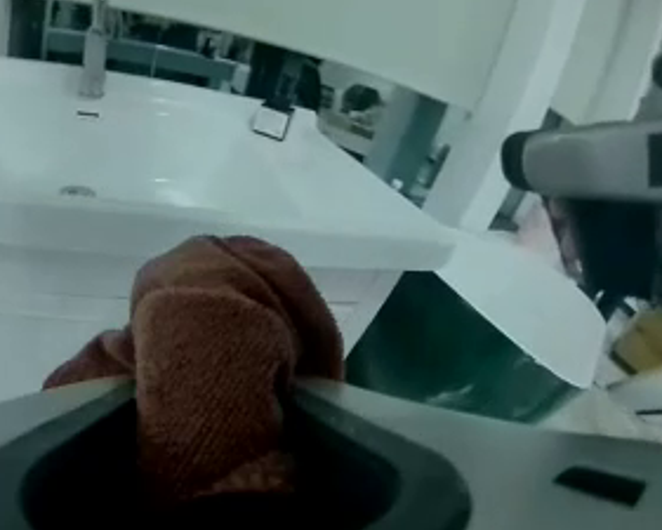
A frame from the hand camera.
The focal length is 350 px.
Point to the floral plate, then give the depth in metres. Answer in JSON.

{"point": null, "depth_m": null}

